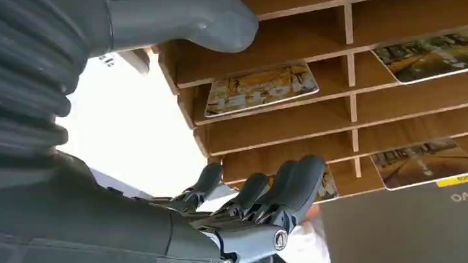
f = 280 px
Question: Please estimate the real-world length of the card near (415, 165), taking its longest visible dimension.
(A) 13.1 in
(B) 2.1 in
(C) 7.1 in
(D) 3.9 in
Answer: B

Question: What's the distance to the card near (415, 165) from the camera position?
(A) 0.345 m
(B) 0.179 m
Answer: B

